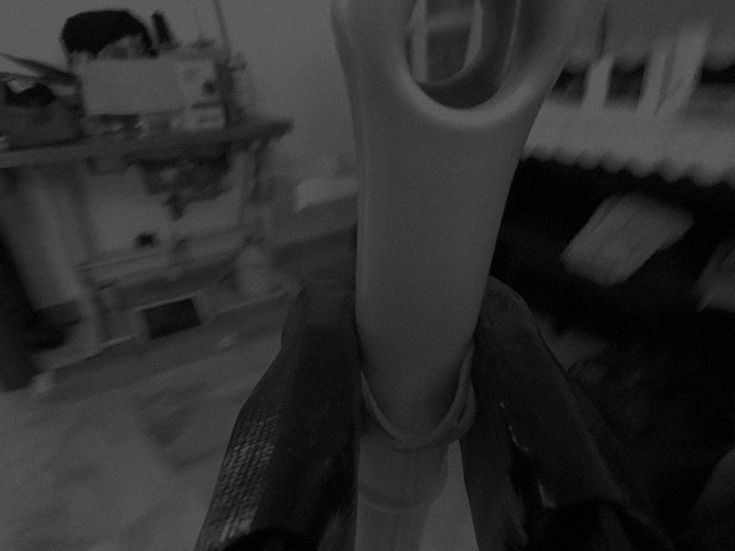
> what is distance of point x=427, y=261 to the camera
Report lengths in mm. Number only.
66
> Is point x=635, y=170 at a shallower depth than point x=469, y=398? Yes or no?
no
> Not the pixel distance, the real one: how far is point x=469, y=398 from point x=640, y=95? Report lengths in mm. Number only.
1216
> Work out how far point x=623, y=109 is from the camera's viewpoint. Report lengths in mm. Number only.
1012
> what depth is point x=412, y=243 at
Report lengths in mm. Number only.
65
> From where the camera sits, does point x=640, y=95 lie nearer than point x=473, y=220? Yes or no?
no
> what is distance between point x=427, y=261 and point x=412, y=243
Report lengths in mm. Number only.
3
